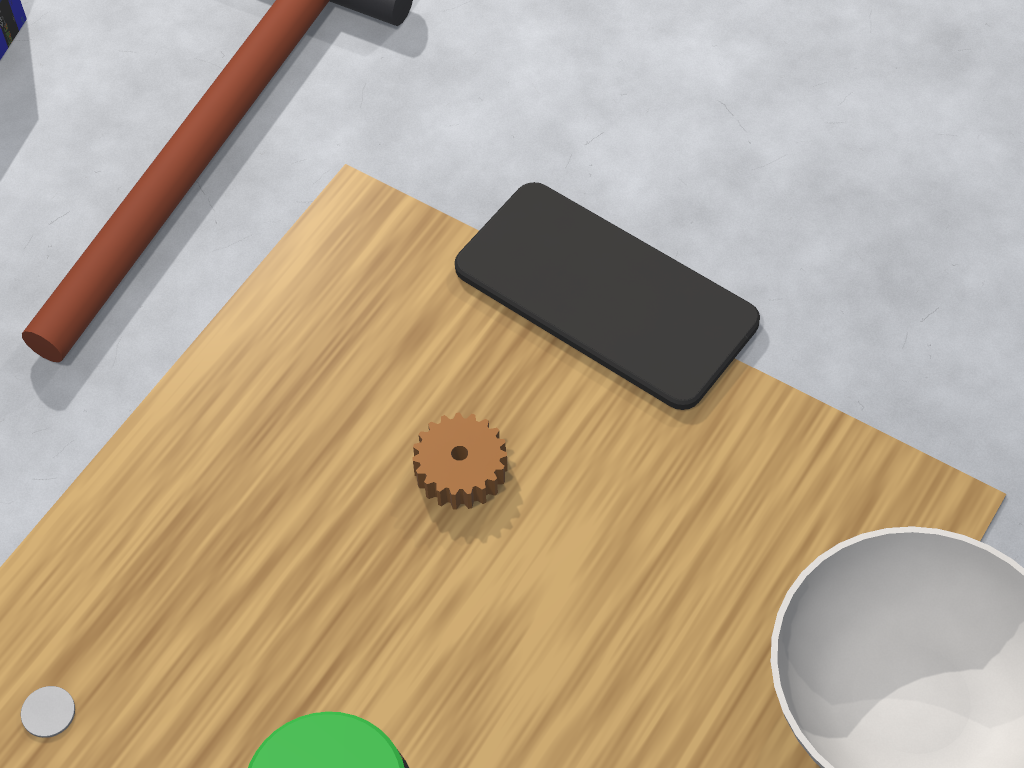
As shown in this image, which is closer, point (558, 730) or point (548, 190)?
point (558, 730)

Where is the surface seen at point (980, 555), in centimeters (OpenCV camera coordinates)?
(21.8, 8.0, 86.8)

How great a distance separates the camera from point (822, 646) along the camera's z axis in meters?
0.876

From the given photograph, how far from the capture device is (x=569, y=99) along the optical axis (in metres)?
1.073

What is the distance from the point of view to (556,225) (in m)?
1.012

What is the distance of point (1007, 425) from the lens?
3.123 feet

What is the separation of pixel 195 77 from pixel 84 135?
0.073 m

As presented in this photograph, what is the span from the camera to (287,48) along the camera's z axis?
107.7cm

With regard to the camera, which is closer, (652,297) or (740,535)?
(740,535)

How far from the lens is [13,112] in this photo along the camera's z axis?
1075 mm

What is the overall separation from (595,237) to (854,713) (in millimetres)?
295

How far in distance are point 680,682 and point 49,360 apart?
1.223ft

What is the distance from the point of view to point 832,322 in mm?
987

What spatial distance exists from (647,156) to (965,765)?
15.17 inches

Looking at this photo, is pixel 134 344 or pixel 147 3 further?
pixel 147 3

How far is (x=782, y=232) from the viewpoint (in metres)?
1.019

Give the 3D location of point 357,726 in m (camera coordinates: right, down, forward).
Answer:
(-0.062, 0.138, 0.749)
